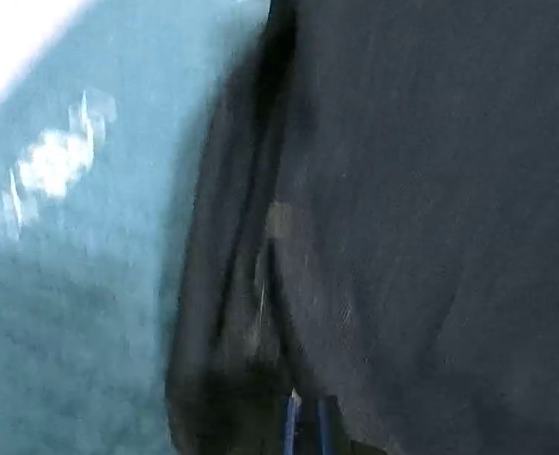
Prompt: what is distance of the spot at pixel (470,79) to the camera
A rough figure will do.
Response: 0.18 meters.

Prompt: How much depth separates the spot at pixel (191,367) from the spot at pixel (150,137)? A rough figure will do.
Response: 0.09 meters.

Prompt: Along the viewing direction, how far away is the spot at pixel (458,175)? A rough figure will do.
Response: 0.17 meters.

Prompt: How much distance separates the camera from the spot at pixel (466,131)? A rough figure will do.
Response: 0.17 meters.

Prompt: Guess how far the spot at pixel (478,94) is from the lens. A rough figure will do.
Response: 0.18 meters.

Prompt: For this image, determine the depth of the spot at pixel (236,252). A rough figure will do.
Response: 0.19 meters.

